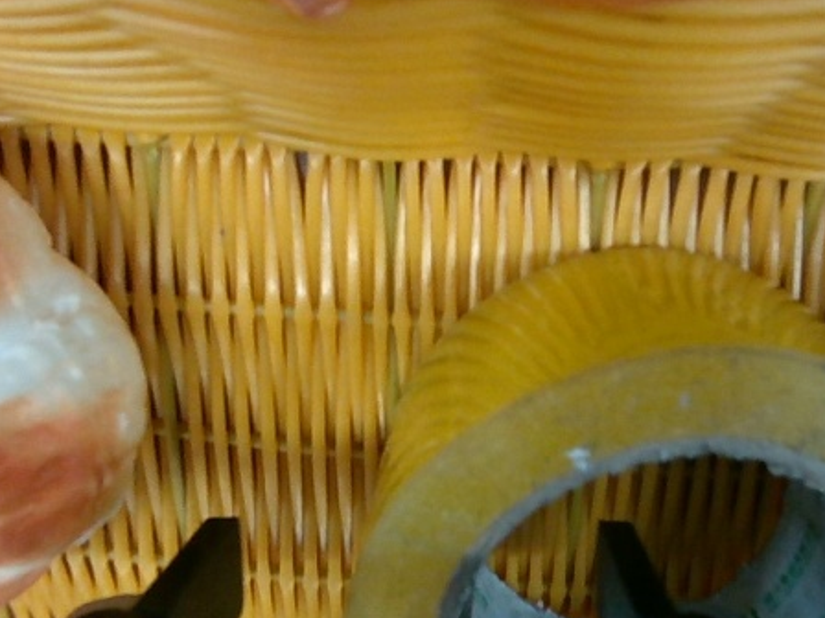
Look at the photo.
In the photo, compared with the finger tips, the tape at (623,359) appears higher.
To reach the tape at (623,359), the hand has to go right.
